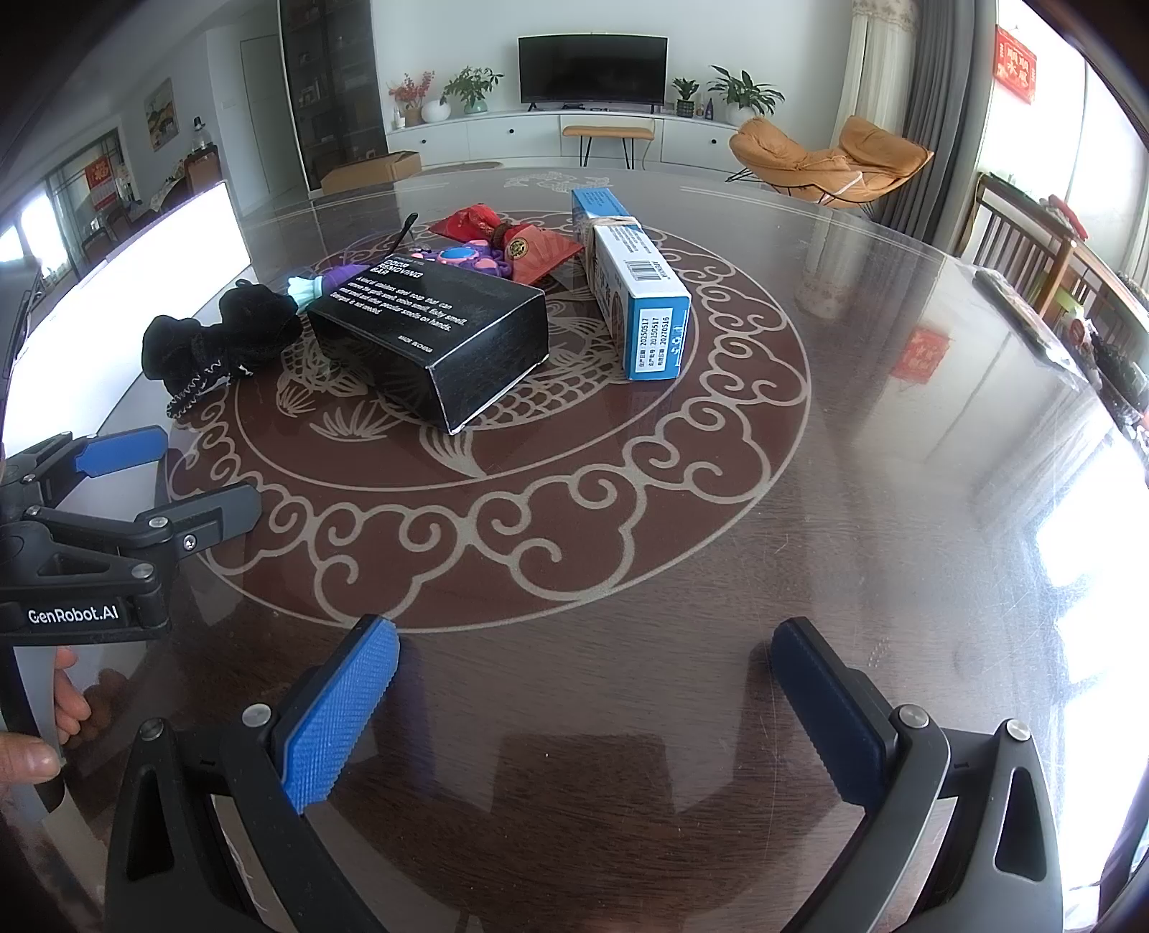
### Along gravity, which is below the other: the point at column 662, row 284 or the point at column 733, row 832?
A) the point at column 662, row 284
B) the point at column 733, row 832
B)

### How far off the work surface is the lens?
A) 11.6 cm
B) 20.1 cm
A)

